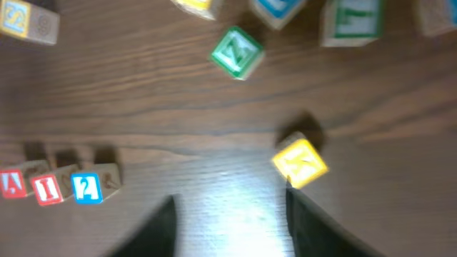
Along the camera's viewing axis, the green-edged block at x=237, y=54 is 17.3 centimetres out.
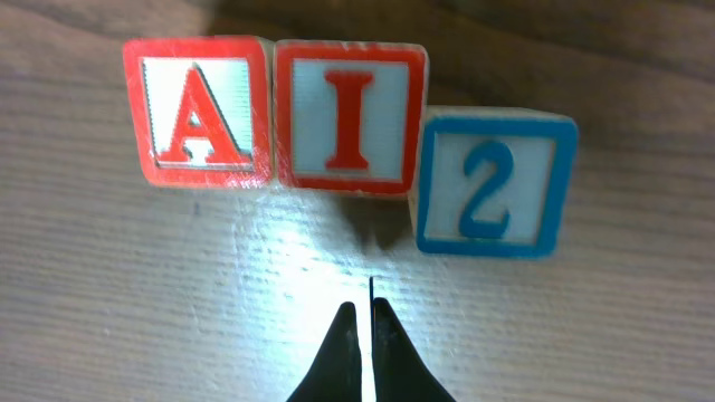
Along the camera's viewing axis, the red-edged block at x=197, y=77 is 7.2 centimetres out.
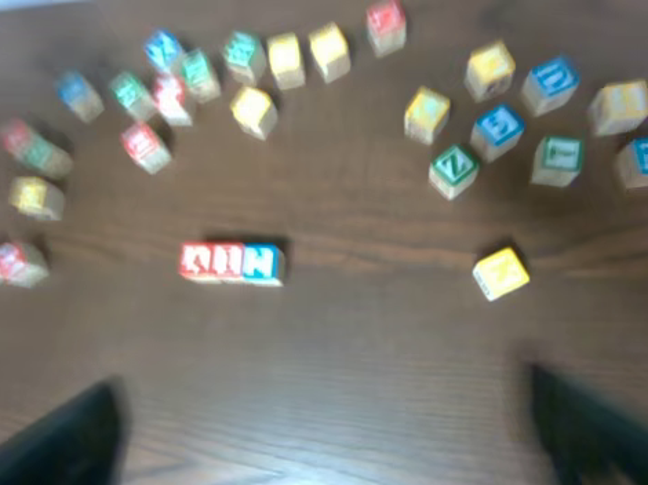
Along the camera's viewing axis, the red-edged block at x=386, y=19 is 42.9 centimetres out.
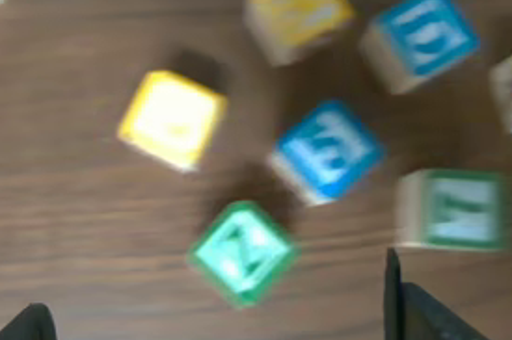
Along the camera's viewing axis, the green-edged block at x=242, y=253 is 22.9 centimetres out.
